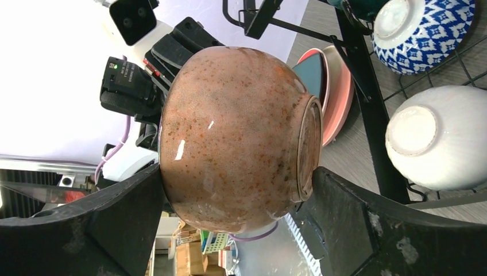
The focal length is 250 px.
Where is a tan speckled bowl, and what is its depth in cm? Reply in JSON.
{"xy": [240, 138], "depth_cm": 11.6}
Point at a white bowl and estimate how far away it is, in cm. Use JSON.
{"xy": [437, 126], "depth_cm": 23.3}
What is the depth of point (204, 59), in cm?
13.3
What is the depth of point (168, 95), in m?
0.132
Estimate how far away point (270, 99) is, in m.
0.122
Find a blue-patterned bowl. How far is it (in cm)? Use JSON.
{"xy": [421, 27], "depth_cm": 28.0}
